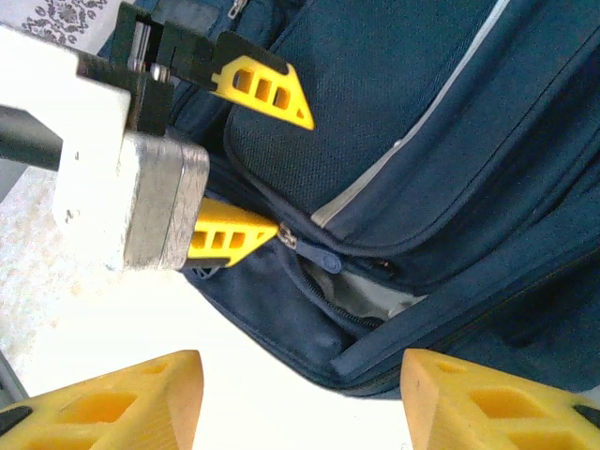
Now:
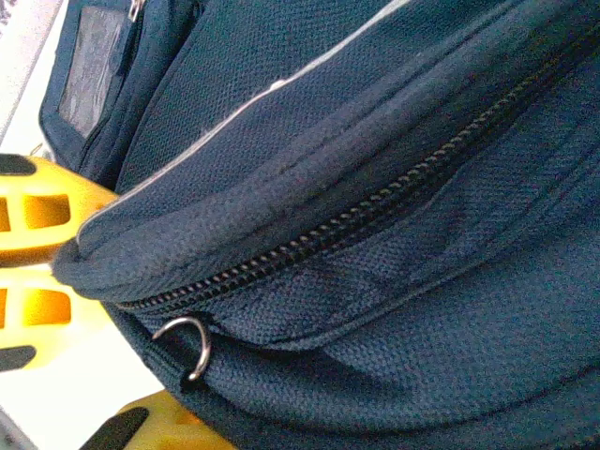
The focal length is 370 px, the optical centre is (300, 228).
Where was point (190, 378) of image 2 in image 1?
moved
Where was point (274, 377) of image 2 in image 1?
on the gripper
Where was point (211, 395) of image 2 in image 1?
on the gripper
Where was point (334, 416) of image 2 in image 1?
on the gripper
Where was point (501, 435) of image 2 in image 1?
on the gripper
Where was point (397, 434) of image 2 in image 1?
on the gripper
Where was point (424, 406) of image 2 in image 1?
on the gripper
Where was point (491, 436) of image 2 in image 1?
on the gripper
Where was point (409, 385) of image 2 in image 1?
on the gripper
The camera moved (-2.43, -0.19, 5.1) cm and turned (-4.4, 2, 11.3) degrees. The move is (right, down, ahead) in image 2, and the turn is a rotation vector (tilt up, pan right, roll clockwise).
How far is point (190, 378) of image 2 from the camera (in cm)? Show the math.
In image 1: it moved, so can't triangulate
Depth ≈ 6.9 cm
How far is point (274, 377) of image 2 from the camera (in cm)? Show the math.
In image 1: it moves with the camera, so can't triangulate
Depth ≈ 6.6 cm
